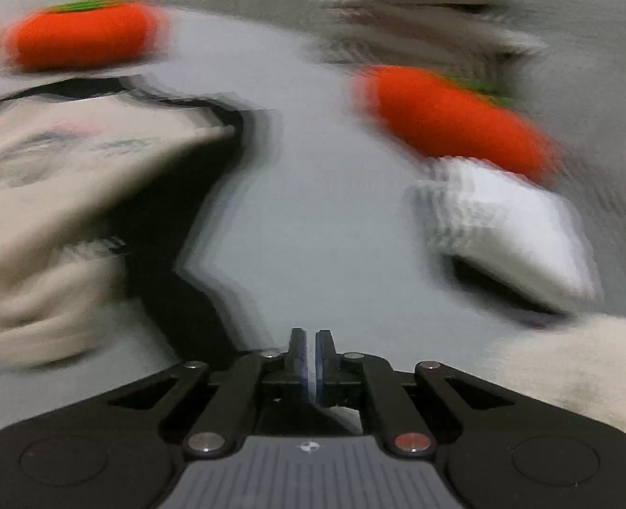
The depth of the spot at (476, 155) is 520 millimetres.
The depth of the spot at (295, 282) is 277 millimetres.
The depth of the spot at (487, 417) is 60 millimetres.
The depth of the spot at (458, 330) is 293 millimetres.
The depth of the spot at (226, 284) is 254 millimetres.
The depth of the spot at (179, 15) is 1053 millimetres.
